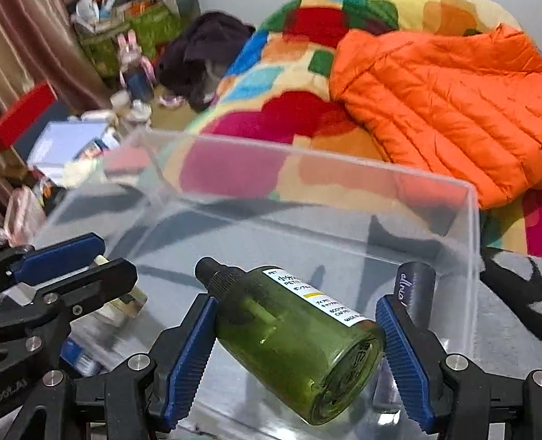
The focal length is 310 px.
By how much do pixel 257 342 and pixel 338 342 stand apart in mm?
28

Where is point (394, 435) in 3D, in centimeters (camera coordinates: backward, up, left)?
(-13.5, -12.3, -6.7)

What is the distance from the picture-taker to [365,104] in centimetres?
42.3

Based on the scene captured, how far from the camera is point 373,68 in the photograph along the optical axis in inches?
17.33

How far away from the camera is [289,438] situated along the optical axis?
14.3cm

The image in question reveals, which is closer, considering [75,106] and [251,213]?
[251,213]

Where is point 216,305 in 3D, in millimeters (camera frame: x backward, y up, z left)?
(-115, -32, 21)

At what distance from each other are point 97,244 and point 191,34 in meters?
0.955

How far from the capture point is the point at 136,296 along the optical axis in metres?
0.168

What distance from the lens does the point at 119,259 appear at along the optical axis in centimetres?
13.9

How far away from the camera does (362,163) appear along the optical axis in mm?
177

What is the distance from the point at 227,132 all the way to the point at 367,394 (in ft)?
1.316

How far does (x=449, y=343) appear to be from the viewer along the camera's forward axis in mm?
116

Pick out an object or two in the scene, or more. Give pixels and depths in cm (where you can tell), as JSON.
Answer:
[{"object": "dark tube", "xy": [414, 288], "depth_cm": 16.7}, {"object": "clear plastic box", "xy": [466, 212]}, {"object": "green bottle", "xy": [301, 343], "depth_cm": 8.9}]

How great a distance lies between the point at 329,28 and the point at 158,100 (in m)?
0.665

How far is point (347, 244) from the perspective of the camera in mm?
229

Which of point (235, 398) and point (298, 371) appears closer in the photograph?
point (298, 371)

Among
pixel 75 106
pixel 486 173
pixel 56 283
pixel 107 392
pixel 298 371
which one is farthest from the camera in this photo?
pixel 75 106
